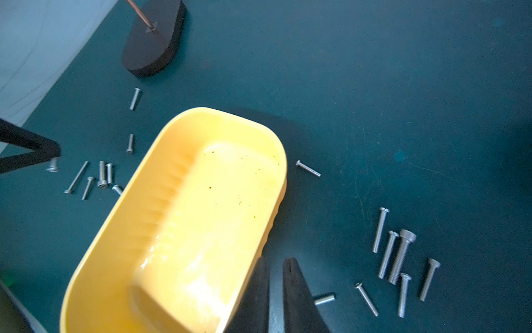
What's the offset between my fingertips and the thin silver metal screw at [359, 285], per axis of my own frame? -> Right by 8.9 cm; down by 9.2 cm; forward by 5.3 cm
